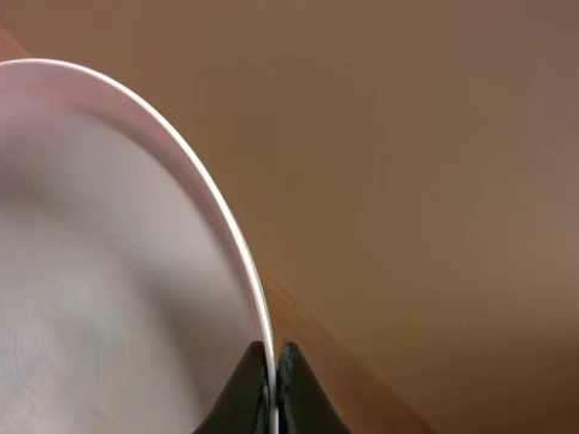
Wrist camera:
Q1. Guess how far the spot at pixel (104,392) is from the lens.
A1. 5.0 inches.

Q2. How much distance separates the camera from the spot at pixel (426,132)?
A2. 21.5 inches.

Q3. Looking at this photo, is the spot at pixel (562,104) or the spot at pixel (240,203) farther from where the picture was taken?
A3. The spot at pixel (240,203).

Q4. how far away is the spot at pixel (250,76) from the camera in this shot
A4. 21.2 inches.

